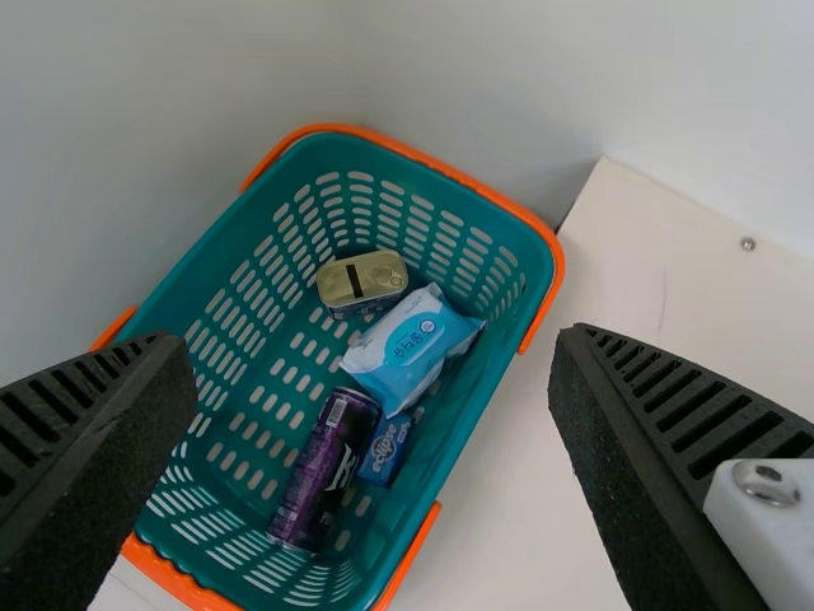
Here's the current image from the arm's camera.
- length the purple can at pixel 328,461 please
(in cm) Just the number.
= 14.9
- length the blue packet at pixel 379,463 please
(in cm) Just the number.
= 7.5
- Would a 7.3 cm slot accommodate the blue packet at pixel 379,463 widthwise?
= Yes
